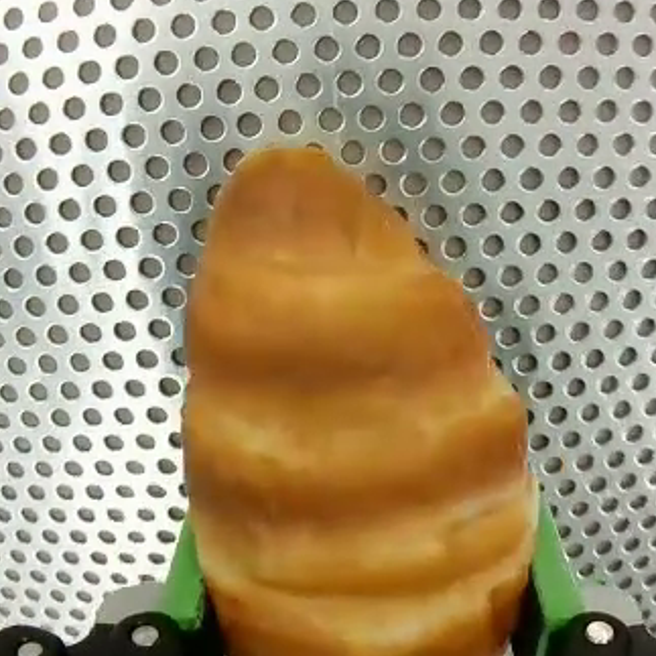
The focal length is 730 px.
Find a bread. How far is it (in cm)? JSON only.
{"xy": [362, 494], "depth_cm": 10.2}
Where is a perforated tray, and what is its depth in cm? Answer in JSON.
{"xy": [652, 68], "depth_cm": 13.8}
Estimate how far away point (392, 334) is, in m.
0.104
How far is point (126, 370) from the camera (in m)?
0.158
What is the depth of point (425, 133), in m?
0.143
